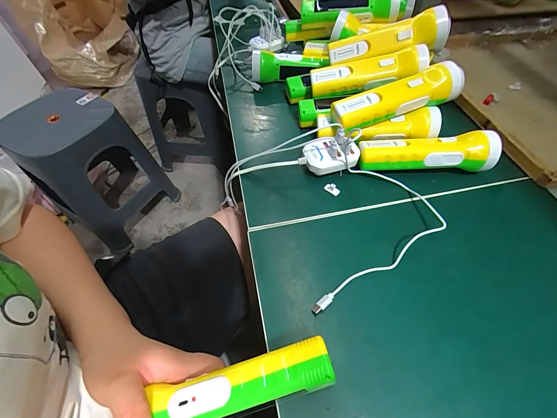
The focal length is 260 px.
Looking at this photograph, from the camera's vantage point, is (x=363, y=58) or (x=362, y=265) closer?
(x=362, y=265)

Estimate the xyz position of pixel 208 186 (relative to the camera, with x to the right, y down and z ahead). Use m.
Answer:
(-0.354, -0.116, 1.301)

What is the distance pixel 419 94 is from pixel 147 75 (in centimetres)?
102.5

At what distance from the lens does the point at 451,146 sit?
33.1cm

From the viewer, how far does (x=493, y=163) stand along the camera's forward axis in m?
0.33

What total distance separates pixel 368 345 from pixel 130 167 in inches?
55.88

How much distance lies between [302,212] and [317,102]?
19.7 cm

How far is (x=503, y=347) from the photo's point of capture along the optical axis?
0.24 metres

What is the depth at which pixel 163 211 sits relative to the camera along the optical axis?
123.1 centimetres

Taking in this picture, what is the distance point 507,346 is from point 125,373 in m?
0.33

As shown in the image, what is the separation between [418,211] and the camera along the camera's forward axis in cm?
31.7

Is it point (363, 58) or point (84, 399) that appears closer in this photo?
point (84, 399)

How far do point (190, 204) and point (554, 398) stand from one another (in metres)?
1.24

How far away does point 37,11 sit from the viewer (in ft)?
5.39

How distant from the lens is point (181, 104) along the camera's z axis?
1.47m

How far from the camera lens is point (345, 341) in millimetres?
246

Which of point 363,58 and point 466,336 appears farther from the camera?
point 363,58

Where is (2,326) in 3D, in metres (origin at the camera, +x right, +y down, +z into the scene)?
(-0.179, 0.076, 0.167)

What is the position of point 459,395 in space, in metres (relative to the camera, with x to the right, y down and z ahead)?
(0.153, 0.158, 0.219)

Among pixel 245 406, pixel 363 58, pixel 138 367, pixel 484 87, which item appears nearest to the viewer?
pixel 245 406

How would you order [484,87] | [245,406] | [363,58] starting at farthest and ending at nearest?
[484,87] > [363,58] > [245,406]

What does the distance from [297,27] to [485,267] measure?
20.13 inches

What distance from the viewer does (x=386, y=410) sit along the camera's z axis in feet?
0.70
